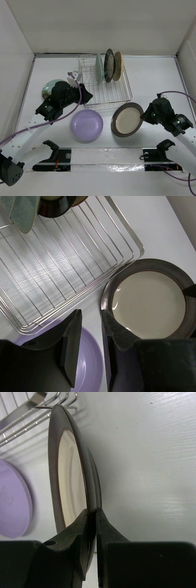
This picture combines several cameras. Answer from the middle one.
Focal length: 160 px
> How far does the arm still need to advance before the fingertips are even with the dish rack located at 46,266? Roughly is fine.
roughly 20 cm
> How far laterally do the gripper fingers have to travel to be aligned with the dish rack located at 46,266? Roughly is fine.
left 11 cm
